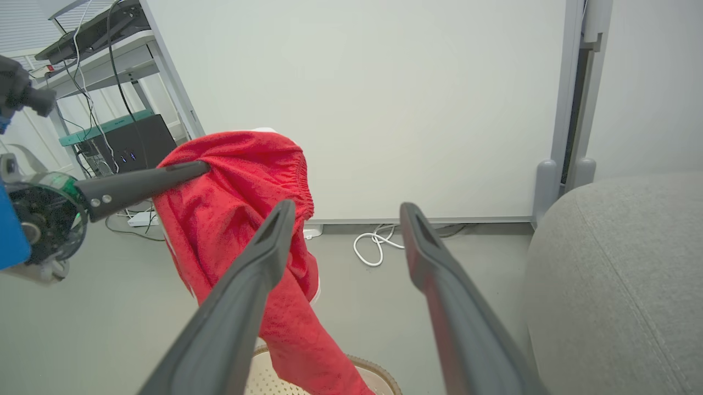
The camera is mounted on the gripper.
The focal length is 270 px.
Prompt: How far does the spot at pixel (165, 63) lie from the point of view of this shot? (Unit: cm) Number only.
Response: 79.7

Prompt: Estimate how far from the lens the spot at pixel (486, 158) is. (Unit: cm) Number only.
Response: 66.9

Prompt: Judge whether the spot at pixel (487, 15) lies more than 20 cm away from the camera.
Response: Yes

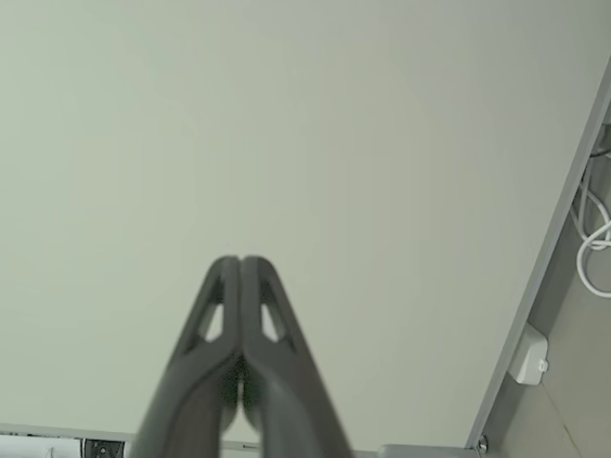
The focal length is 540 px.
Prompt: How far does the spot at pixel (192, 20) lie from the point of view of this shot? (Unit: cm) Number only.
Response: 65.6

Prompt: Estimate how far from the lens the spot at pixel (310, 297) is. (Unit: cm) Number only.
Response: 86.9

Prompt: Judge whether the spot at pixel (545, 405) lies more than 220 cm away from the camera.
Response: No

